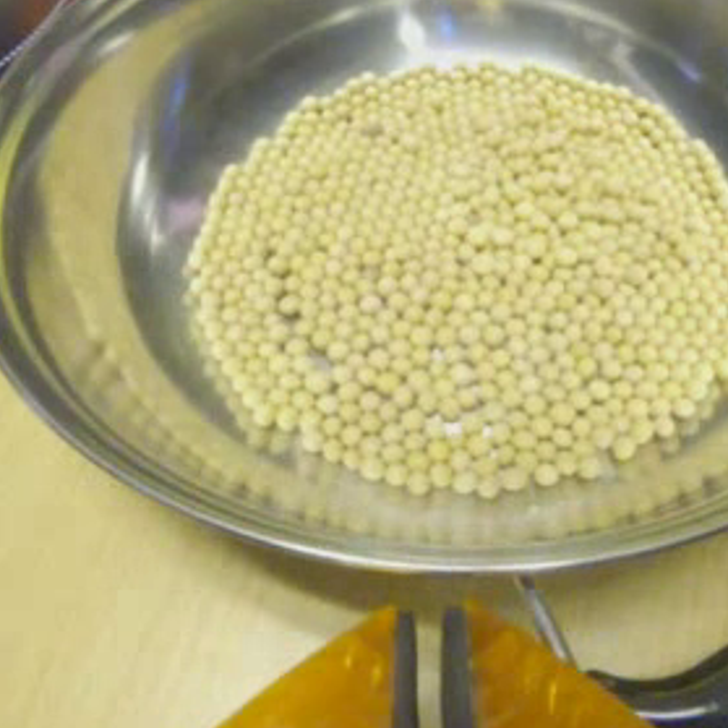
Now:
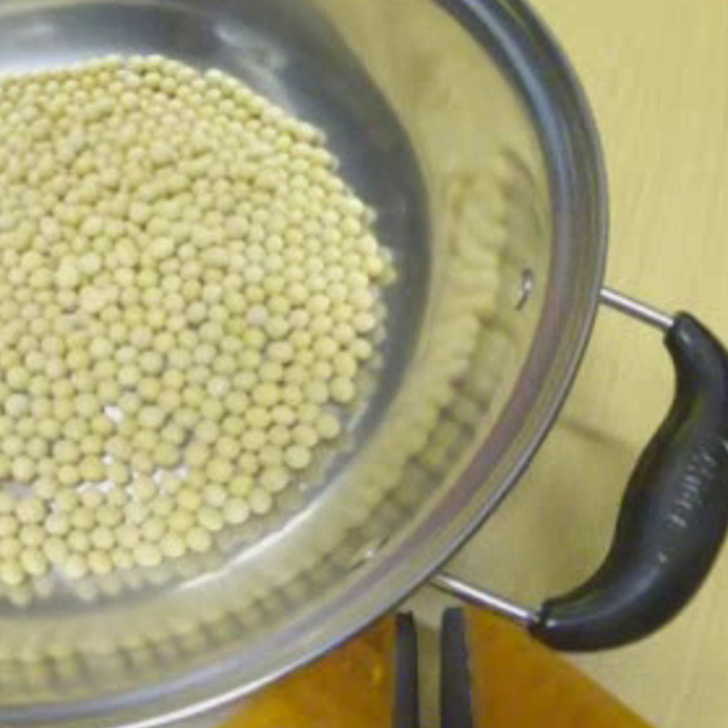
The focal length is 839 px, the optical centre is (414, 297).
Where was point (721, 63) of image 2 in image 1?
out of view
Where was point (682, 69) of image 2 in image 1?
out of view
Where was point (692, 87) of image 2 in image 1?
out of view
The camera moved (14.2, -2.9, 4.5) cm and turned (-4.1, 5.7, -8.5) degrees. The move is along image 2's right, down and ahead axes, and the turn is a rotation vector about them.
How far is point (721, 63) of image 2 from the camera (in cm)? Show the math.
Match in image 1: out of view, so can't triangulate
Depth ≈ 33.7 cm
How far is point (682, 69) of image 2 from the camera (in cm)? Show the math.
Match in image 1: out of view, so can't triangulate
Depth ≈ 33.1 cm
